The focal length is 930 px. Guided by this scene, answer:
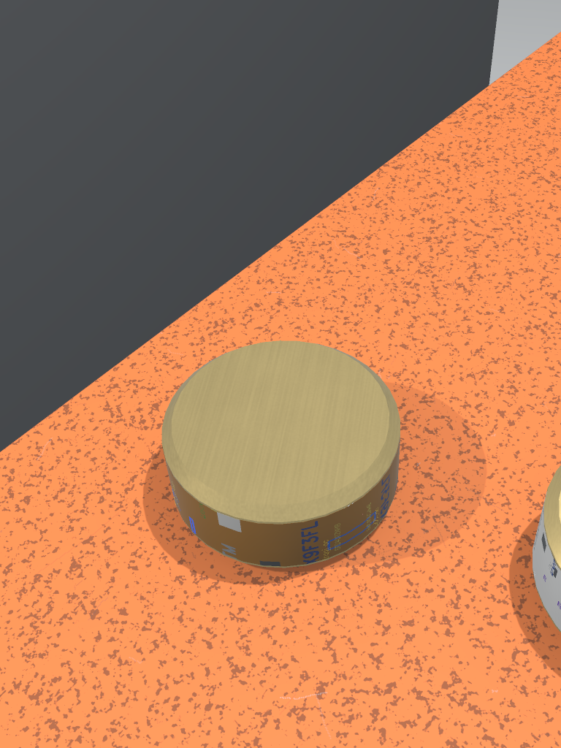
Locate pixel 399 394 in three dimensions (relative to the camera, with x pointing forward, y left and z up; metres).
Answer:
(0.381, -0.048, -0.009)

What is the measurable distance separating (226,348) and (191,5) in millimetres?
395

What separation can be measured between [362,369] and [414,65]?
71.3cm

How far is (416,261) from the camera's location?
0.44 m

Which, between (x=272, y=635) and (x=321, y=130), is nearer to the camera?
(x=272, y=635)

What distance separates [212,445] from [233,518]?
2.9cm

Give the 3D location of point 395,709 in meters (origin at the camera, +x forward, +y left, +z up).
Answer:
(0.290, -0.036, -0.104)

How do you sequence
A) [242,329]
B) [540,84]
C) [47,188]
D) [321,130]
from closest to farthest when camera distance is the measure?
[242,329] → [540,84] → [47,188] → [321,130]

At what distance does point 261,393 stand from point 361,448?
0.04 metres

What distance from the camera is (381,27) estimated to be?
0.90 m

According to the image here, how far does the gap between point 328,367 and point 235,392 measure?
0.04 m

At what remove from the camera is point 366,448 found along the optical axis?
318 mm

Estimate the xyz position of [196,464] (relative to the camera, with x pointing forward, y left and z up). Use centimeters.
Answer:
(31.7, 2.8, -3.1)

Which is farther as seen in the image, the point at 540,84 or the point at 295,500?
the point at 540,84

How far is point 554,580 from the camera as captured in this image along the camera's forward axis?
0.961 feet

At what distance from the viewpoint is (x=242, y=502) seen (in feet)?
1.00

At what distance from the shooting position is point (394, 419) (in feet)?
1.08

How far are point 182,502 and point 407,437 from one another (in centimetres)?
9.5

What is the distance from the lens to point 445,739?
0.28 meters

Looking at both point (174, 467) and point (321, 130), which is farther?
point (321, 130)

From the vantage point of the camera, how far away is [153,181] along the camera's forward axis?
752 mm

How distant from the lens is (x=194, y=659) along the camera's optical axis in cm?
30.5

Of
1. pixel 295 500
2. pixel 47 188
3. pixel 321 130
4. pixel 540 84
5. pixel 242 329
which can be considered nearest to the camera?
pixel 295 500
